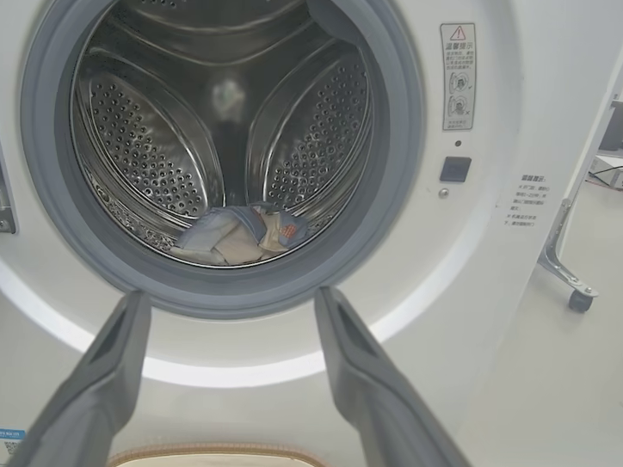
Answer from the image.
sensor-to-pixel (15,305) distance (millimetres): 337
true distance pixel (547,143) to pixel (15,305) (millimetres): 450
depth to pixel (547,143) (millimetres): 338
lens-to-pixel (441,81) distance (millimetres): 329
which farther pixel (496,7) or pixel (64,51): pixel (496,7)
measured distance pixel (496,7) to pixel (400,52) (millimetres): 65
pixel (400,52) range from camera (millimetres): 310
